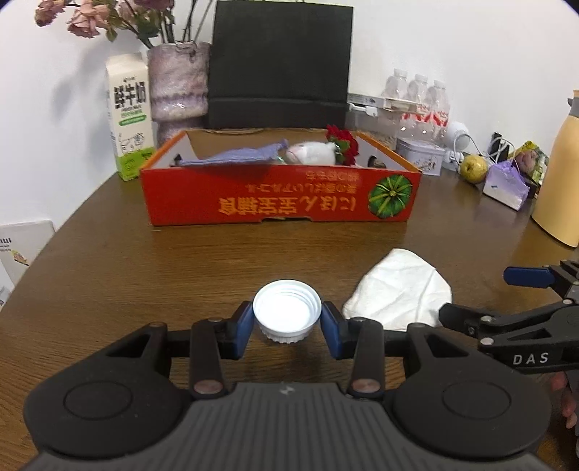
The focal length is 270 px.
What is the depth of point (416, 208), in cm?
36.4
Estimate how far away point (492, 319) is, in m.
0.119
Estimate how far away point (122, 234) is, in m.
0.270
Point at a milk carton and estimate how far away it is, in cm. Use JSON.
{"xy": [127, 74], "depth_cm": 31.8}
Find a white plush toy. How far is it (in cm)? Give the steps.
Position in the image: (306, 153)
Edges: (286, 153), (335, 153)
Span in pixels = 335 - 286 = 49 px
Actual span ~ 6.0 cm
Distance from the camera = focal length * actual span / span in pixels = 270 * 6.0 / 49 = 33.1 cm
